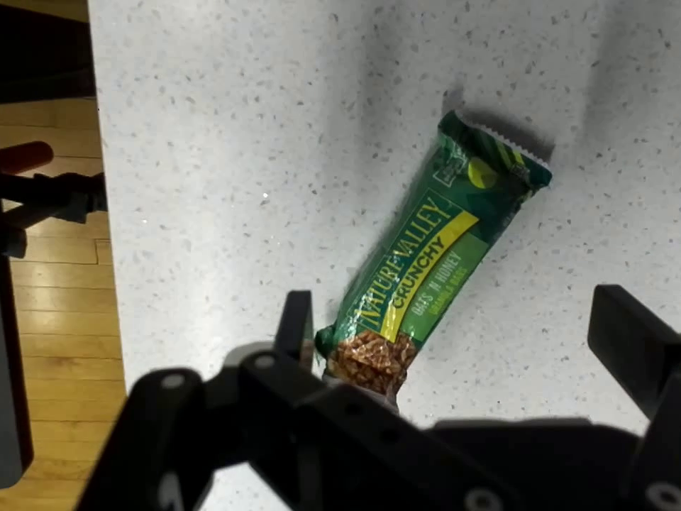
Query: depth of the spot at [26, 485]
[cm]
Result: 139.9 centimeters
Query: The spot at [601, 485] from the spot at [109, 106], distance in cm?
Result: 21.9 centimeters
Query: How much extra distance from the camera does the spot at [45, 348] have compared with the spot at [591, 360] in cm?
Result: 99.9 centimeters
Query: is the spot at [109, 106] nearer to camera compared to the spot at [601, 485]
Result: no
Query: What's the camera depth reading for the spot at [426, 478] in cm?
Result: 7.3 centimeters
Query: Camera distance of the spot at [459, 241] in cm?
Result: 21.6 centimeters
